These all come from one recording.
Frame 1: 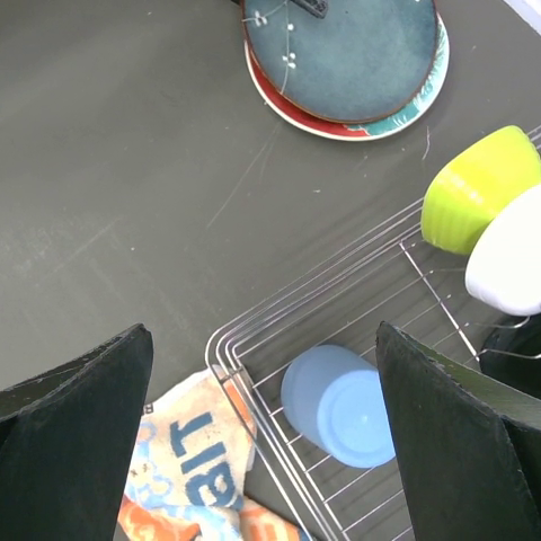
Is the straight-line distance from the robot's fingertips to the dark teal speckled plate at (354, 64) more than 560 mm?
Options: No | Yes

No

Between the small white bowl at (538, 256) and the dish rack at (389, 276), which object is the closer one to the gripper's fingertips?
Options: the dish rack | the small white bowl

the small white bowl

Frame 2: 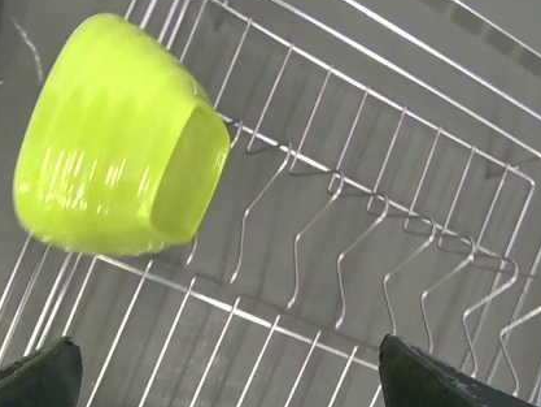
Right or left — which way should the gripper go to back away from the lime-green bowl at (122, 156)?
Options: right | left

right

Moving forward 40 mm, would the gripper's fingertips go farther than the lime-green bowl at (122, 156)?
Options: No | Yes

No

